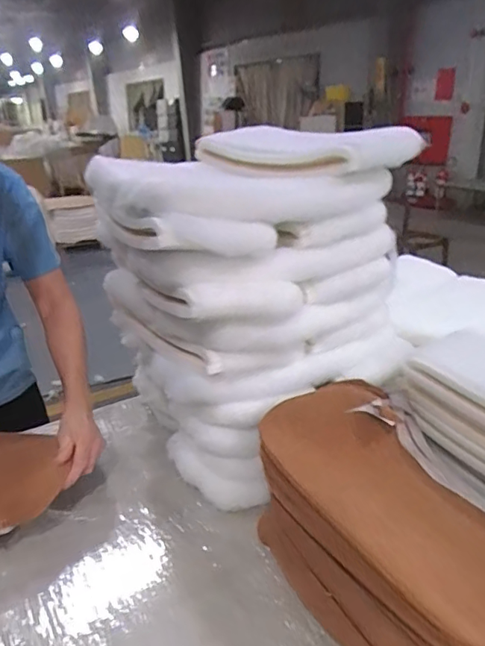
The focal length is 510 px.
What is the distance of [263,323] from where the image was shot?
80.5 cm

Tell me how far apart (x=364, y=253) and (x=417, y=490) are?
0.404 meters

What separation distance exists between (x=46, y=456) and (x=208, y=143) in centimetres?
70.5

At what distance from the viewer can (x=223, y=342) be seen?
795mm

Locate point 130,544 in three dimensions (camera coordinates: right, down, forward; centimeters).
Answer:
(-19.0, 37.5, 86.0)

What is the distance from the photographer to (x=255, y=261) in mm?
790

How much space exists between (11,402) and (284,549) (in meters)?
0.798

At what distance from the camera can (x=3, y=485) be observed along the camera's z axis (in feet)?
2.706

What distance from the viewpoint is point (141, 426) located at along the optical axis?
1.174 m

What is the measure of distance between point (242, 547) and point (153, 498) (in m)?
0.201

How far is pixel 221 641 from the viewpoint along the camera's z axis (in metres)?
0.713

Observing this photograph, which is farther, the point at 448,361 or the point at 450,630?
the point at 448,361

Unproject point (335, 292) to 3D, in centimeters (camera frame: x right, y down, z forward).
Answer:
(16.4, -5.3, 90.0)

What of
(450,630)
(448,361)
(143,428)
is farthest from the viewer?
(143,428)

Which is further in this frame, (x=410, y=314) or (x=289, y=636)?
(x=410, y=314)

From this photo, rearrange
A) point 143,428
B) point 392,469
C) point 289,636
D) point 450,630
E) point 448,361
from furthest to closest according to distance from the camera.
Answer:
1. point 143,428
2. point 448,361
3. point 392,469
4. point 289,636
5. point 450,630

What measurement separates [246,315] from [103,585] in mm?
476

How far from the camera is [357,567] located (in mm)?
621

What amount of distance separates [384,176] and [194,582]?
0.743 meters

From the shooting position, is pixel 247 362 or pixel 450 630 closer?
pixel 450 630

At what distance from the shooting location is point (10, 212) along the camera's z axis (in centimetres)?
100.1

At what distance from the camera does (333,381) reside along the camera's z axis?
939mm

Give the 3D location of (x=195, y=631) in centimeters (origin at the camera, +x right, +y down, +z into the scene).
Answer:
(-6.8, 44.0, 72.6)
